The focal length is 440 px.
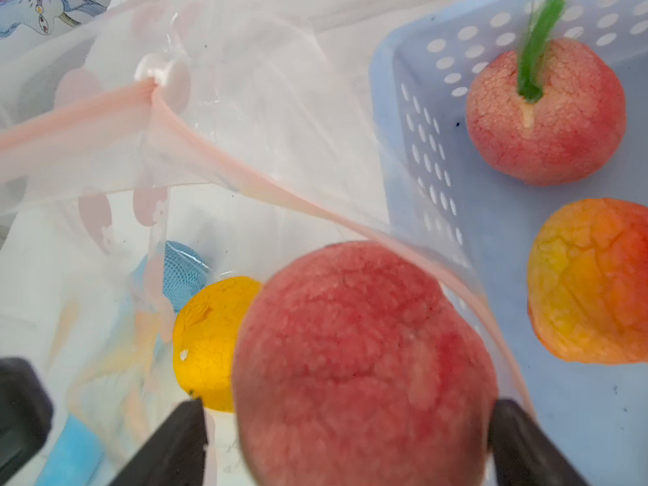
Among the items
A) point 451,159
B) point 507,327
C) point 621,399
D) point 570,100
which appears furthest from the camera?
point 451,159

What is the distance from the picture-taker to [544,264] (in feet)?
0.581

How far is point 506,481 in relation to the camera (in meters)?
0.092

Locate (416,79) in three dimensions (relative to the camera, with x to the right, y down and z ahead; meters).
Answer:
(0.047, -0.078, 0.213)

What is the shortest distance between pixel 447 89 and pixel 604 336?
0.128 meters

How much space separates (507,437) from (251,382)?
0.052 meters

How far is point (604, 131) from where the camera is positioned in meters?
0.176

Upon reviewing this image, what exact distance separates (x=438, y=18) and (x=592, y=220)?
0.328ft

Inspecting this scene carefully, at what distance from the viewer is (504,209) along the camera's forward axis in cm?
23.3

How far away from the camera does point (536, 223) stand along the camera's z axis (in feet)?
0.735

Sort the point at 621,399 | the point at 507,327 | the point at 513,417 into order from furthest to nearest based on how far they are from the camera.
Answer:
1. the point at 507,327
2. the point at 621,399
3. the point at 513,417

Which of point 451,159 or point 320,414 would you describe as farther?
point 451,159

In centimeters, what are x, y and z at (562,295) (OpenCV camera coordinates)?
(9.2, 1.8, 17.0)

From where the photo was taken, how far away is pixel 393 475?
0.279 ft

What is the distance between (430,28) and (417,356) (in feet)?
0.475

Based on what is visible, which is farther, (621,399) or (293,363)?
(621,399)

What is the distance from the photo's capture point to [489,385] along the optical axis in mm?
97

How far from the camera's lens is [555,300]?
173mm

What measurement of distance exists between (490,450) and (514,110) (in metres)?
0.137

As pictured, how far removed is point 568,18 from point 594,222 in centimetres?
8.5

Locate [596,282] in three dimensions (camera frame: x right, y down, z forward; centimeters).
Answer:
(10.0, 1.3, 16.2)

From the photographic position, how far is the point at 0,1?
1.479ft

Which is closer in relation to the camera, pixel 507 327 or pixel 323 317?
pixel 323 317
